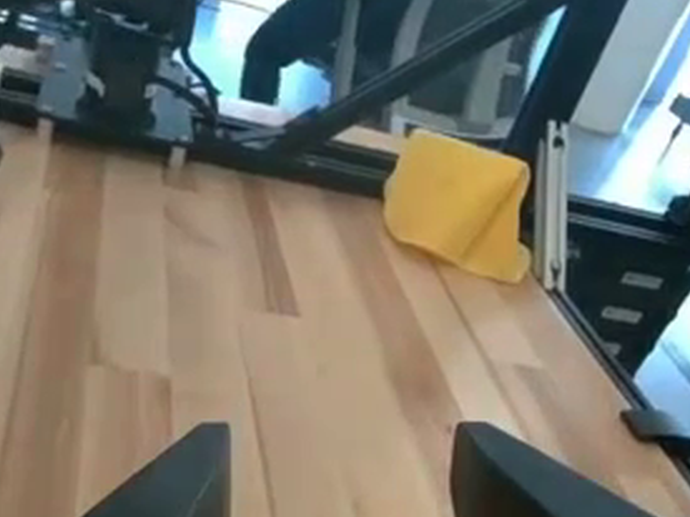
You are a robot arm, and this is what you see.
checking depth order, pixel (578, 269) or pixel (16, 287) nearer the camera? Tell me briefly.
pixel (16, 287)
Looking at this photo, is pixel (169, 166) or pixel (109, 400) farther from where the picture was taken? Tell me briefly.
Looks like pixel (169, 166).
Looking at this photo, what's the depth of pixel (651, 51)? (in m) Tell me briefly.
Depth: 4.274m.
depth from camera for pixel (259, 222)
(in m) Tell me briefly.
Roughly 0.629m.
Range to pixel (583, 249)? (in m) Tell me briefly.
Somewhere near 0.817m.
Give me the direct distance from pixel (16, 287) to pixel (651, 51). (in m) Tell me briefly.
4.316m or so.
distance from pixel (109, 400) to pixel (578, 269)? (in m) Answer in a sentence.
It comes to 0.553m.
